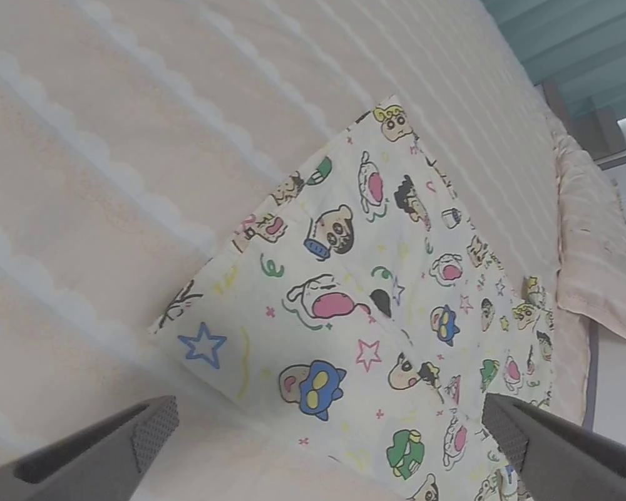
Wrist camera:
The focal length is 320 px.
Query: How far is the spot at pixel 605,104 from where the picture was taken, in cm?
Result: 117.4
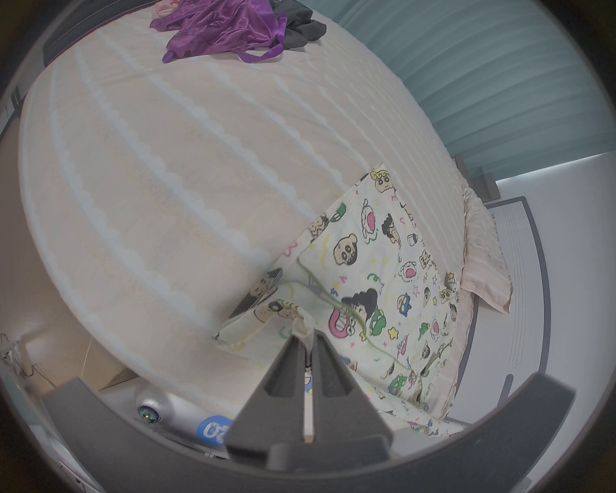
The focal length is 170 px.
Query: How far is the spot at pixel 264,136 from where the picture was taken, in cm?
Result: 17.9
